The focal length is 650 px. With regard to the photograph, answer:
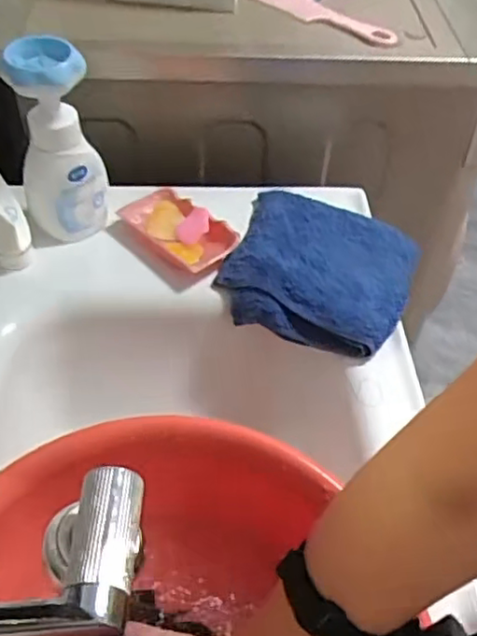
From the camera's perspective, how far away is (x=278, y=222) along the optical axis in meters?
0.71

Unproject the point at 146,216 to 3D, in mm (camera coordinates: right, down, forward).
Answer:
(-101, -109, 724)

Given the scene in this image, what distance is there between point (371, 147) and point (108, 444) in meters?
0.56

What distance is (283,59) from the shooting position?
2.482ft

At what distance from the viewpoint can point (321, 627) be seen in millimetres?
353

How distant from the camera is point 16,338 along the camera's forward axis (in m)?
0.64

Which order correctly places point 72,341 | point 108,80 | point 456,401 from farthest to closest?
point 108,80 → point 72,341 → point 456,401

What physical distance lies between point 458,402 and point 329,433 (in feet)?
1.49

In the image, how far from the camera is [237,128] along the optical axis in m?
0.81

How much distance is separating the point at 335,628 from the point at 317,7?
72.8 cm

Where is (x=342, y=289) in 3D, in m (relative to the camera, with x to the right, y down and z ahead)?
(0.103, -0.027, 0.656)

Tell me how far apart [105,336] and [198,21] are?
394mm

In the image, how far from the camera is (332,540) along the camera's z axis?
355 mm

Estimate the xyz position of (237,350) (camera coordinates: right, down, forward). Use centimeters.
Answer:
(-0.1, 3.6, 70.1)

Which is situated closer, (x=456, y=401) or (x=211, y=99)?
(x=456, y=401)

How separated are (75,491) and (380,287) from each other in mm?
360

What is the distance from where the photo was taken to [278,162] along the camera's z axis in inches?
34.05

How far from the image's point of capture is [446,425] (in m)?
0.31

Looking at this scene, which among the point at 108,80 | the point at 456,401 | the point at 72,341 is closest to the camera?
the point at 456,401

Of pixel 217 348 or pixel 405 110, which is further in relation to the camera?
pixel 405 110

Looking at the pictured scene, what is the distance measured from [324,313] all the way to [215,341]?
12.2 centimetres

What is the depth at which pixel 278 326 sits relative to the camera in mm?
653
